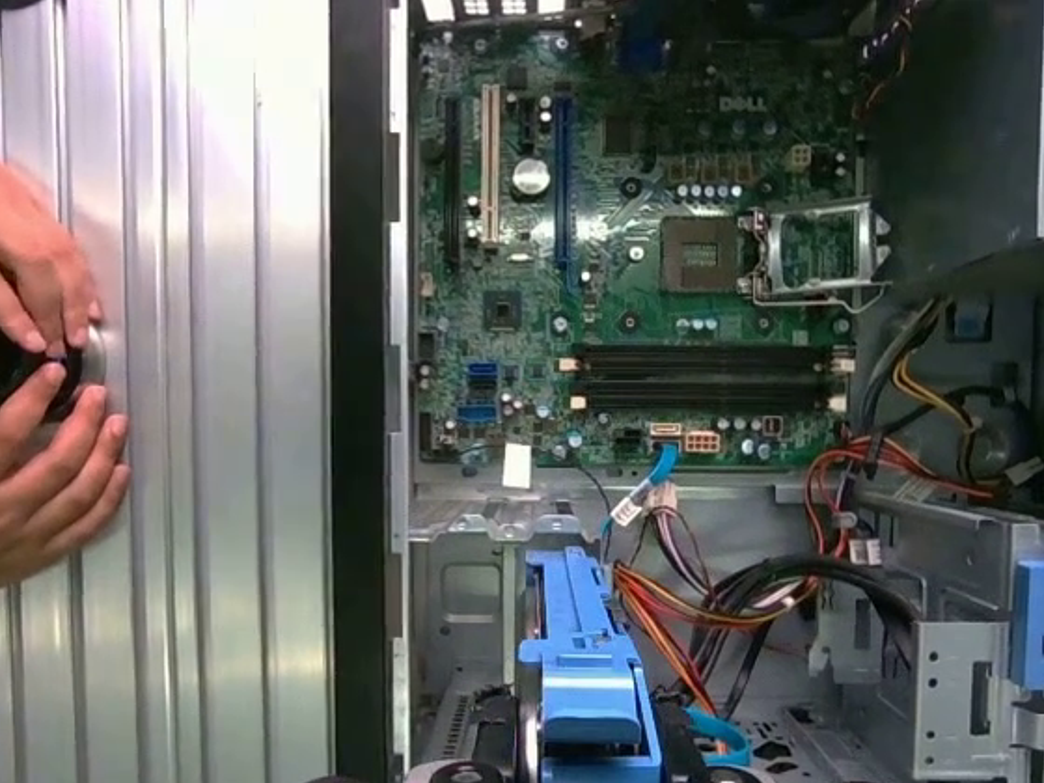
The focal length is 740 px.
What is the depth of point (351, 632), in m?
0.27
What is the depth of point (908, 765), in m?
0.28
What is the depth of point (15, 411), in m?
0.39
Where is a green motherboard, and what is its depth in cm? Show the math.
Position in the image: (590, 325)
Edge pixels: (632, 463), (638, 74)
Span in pixels = sqrt((638 - 632)^2 + (463 - 74)^2) = 389 px
Physical span ≈ 21.7 cm
Depth = focal length * physical span / span in pixels = 740 * 21.7 / 389 = 41.3 cm
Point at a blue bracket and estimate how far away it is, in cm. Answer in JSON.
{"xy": [603, 761], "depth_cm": 12.1}
